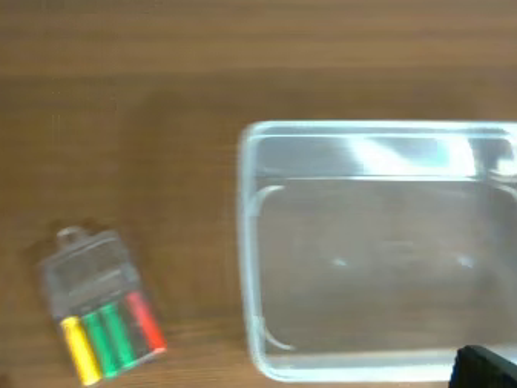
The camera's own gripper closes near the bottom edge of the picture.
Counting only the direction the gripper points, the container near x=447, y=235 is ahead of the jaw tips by 0.334 metres.
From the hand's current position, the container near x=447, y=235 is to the right.
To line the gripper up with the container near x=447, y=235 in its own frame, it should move 0.214 metres to the right and 0.164 metres down.
